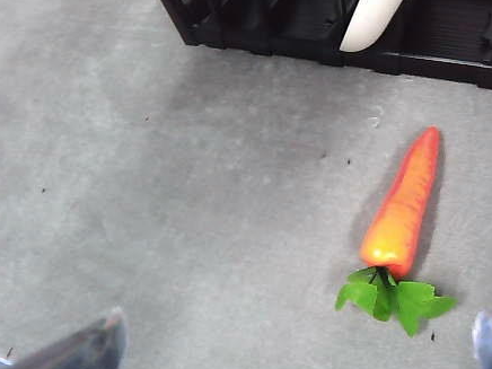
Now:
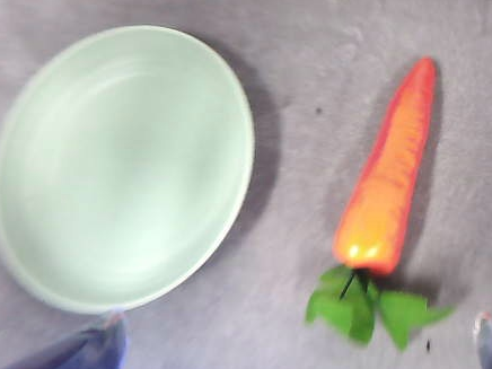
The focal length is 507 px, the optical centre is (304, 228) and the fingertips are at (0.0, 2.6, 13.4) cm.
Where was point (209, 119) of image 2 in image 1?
[260, 165]
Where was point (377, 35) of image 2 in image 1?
[395, 111]
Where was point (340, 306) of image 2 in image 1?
[367, 287]
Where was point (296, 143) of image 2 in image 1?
[330, 184]
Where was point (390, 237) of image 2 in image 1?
[406, 244]
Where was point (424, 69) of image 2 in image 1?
[431, 133]
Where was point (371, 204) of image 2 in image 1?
[392, 220]
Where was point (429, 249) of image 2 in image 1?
[434, 264]
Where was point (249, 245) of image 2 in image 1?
[289, 258]
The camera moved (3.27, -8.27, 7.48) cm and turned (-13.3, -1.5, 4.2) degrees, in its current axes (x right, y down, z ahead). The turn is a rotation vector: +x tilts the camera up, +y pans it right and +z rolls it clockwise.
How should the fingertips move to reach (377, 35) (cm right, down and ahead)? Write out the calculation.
In image 1: (395, 111)
Lens distortion: small
Corrected for the turn = (395, 111) rotated by (13.3, 1.5, -4.2) degrees = (403, -31)
Disparity in y = -31 - 35 = -66 px
Pixels from centre = -31 - 228 = -259 px
Depth = (focal length × move down - pixels from centre × move ahead) / disparity = (507 × (-8.27) - (-259) × 7.48) / (-66) = (-4192.89 - (-1937.32)) / (-66) = -2255.57 / (-66) = 34.2 cm
Right of the camera = (x - centre x) × depth / focal length = (377 - 304) × 34.2 / 507 = 4.9 cm
Down from the camera = (y - centre y) × depth / focal length = (35 - 228) × 34.2 / 507 = -13.0 cm
From the fingertips = (right, down, depth) - fingertips = (4.9, -13.0, 34.2) - (0.0, 2.6, 13.4) = (4.9, -15.6, 20.8) cm
Is that point where the fingertips would close? no
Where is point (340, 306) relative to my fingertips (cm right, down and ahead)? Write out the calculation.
In image 1: (367, 287)
Lens distortion: small
Corrected for the turn = (367, 287) rotated by (13.3, 1.5, -4.2) degrees = (380, 164)
Disparity in y = 164 - 306 = -142 px
Pixels from centre = 164 - 228 = -64 px
Depth = (focal length × move down - pixels from centre × move ahead) / disparity = (507 × (-8.27) - (-64) × 7.48) / (-142) = (-4192.89 - (-478.72)) / (-142) = -3714.17 / (-142) = 26.2 cm
Right of the camera = (x - centre x) × depth / focal length = (340 - 304) × 26.2 / 507 = 1.9 cm
Down from the camera = (y - centre y) × depth / focal length = (306 - 228) × 26.2 / 507 = 4.0 cm
From the fingertips = (right, down, depth) - fingertips = (1.9, 4.0, 26.2) - (0.0, 2.6, 13.4) = (1.9, 1.4, 12.8) cm
Is that point where the fingertips would close? no
